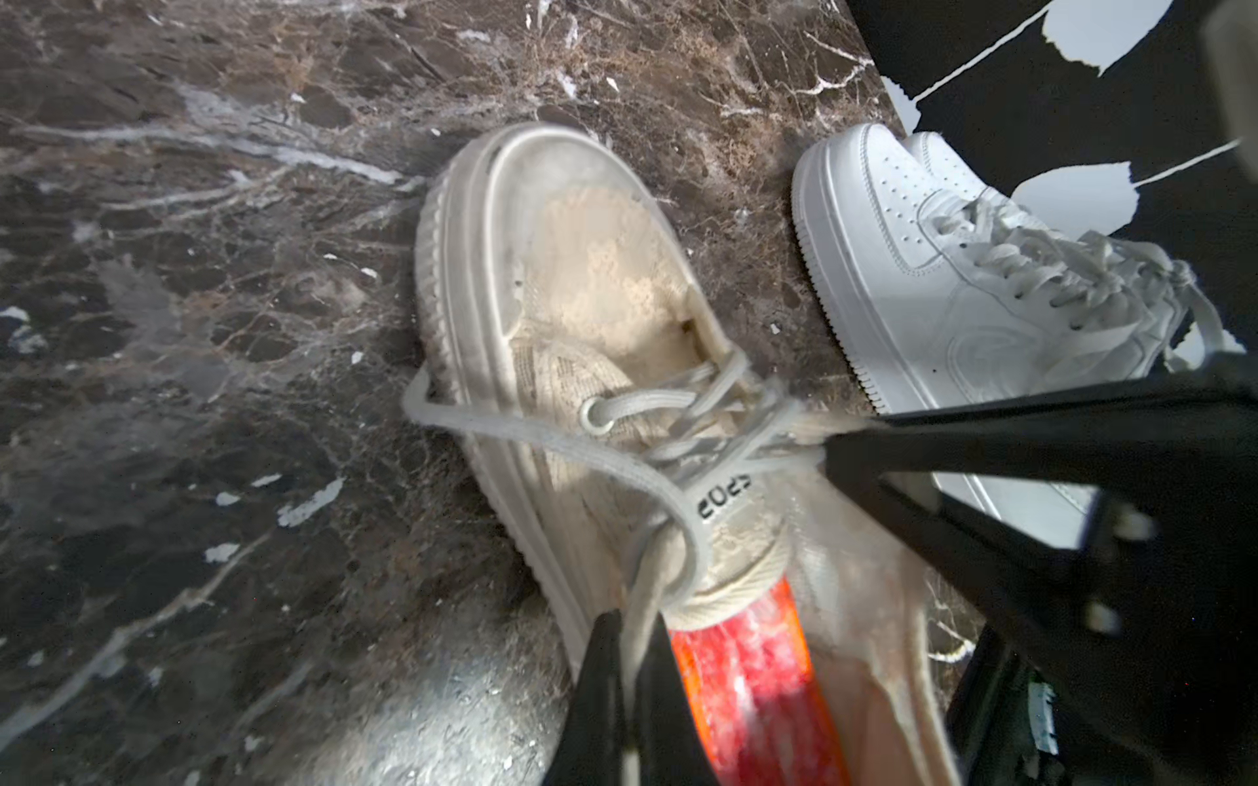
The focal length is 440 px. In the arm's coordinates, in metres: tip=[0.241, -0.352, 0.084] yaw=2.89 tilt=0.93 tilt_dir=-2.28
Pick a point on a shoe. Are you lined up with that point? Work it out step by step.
Shoe: at (976, 309)
Where the gripper would land if it went straight down: (513, 599)
Error right in the image ≈ 0.230 m
Error up in the image ≈ 0.130 m
Image right, in the arm's axes = (cos(yaw), sin(yaw)) = (cos(2.89), sin(2.89)) = (-0.969, 0.249)
Image up, in the arm's axes = (-sin(yaw), cos(yaw)) = (-0.249, -0.969)
Move = error right · image right + error up · image up = 0.230 · (-0.969, 0.249) + 0.130 · (-0.249, -0.969) = (-0.255, -0.069) m
Target = tip + move = (0.241, -0.352) + (-0.255, -0.069) = (-0.014, -0.421) m
Length of the move = √((-0.255)² + (-0.069)²) = 0.264 m
Lined up (within 0.02 m)? 0.264 ≥ 0.02, so no
